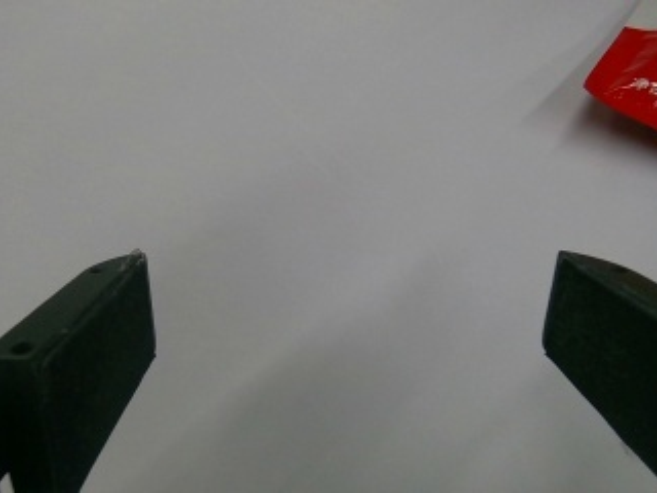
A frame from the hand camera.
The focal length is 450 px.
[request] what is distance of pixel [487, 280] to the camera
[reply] In this image, the depth of pixel [487, 280] is roughly 15.3 centimeters.
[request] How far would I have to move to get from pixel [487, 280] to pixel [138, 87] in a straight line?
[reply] The vector from pixel [487, 280] to pixel [138, 87] has a length of 19.2 centimeters.
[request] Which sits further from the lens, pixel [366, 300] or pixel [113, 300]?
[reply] Looking at pixel [113, 300] and pixel [366, 300], the one further back is pixel [366, 300].
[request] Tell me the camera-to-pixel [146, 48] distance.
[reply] In camera coordinates, pixel [146, 48] has a depth of 24.3 centimeters.
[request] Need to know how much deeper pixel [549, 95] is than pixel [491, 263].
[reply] With pixel [491, 263] set to zero depth, pixel [549, 95] sits at 4.2 centimeters.
